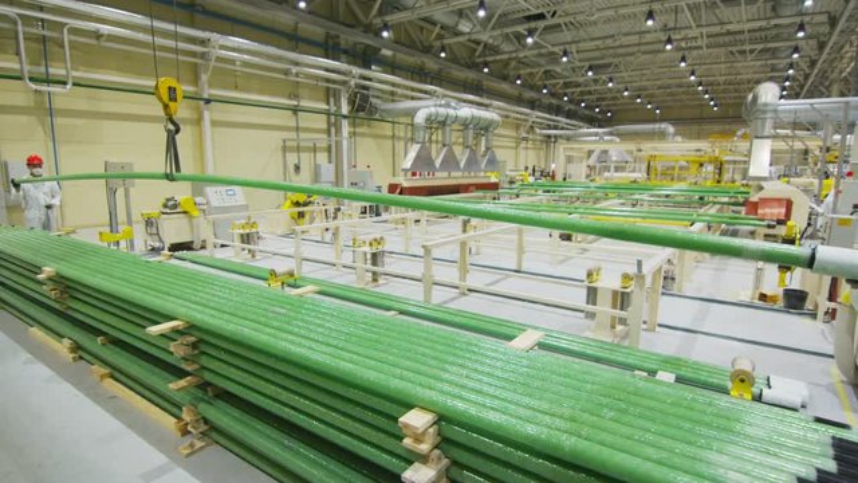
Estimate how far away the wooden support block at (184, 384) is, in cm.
202.7
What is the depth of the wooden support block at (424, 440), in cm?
124.2
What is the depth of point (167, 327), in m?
1.922
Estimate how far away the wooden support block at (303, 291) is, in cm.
265.6
